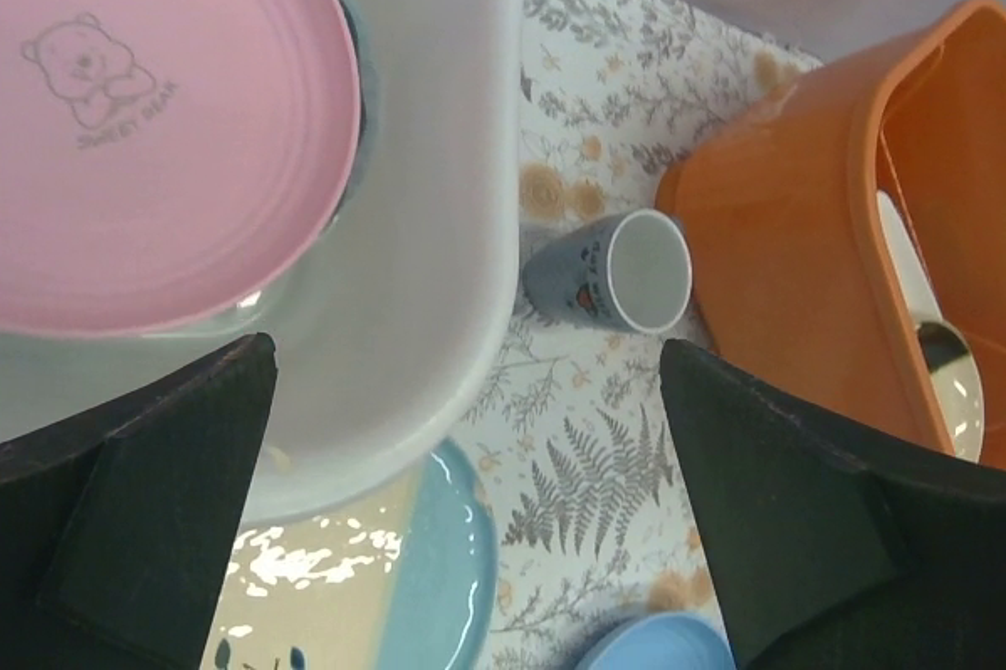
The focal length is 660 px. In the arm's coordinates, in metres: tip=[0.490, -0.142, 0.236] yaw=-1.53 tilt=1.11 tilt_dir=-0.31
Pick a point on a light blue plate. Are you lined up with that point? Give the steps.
Light blue plate: at (662, 640)
Going straight down, the gripper lands at: (275, 353)
Gap right in the picture ≈ 0.311 m
Gap up in the picture ≈ -0.204 m
Picture right, in the arm's axes = (cos(yaw), sin(yaw)) = (cos(-1.53), sin(-1.53)) = (0.041, -0.999)
Picture up, in the arm's axes = (-sin(yaw), cos(yaw)) = (0.999, 0.041)
Move = gap right * picture right + gap up * picture up = 0.311 * (0.041, -0.999) + (-0.204) * (0.999, 0.041) = (-0.191, -0.319) m
Goal = tip + move = (0.490, -0.142) + (-0.191, -0.319) = (0.299, -0.461) m
Distance to move = sqrt((-0.191)^2 + (-0.319)^2) = 0.372 m
Lined up (within 0.02 m)? 0.372 >= 0.02, so no
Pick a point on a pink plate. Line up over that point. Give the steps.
Pink plate: at (155, 81)
Going straight down, the gripper lands at: (275, 353)
Gap right in the picture ≈ -0.049 m
Gap up in the picture ≈ 0.103 m
Picture right, in the arm's axes = (cos(yaw), sin(yaw)) = (cos(-1.53), sin(-1.53)) = (0.041, -0.999)
Picture up, in the arm's axes = (-sin(yaw), cos(yaw)) = (0.999, 0.041)
Move = gap right * picture right + gap up * picture up = -0.049 * (0.041, -0.999) + 0.103 * (0.999, 0.041) = (0.101, 0.053) m
Goal = tip + move = (0.490, -0.142) + (0.101, 0.053) = (0.591, -0.089) m
Distance to move = sqrt(0.101^2 + 0.053^2) = 0.114 m
Lined up before the move (within 0.02 m)? 0.114 >= 0.02, so no
